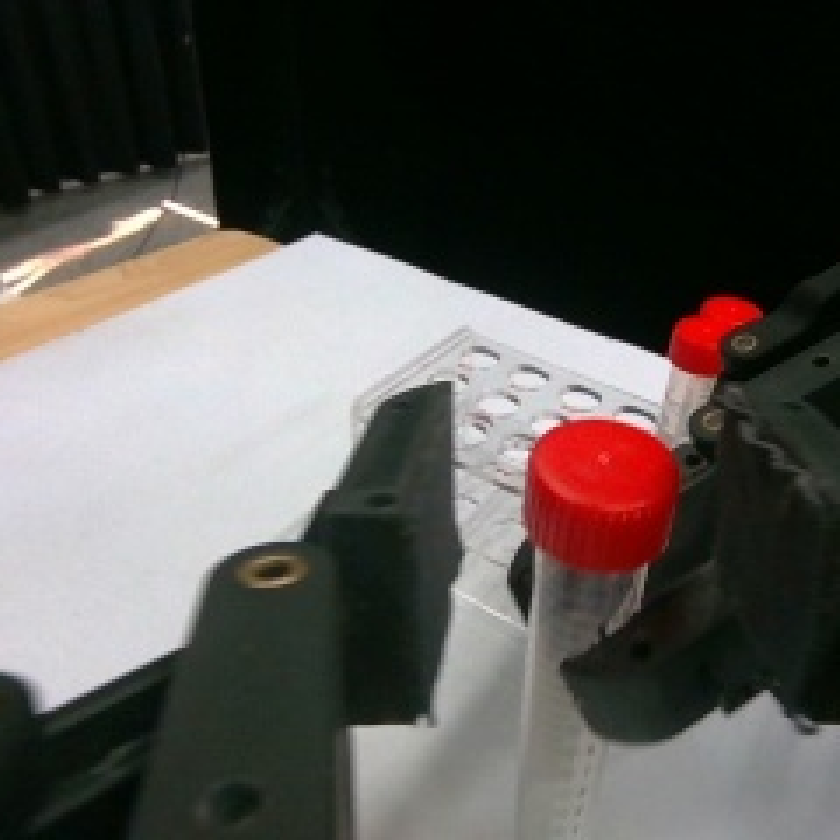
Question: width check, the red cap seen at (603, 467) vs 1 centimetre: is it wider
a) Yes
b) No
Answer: a

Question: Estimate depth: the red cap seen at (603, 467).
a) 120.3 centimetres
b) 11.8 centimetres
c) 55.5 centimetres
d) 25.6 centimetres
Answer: b

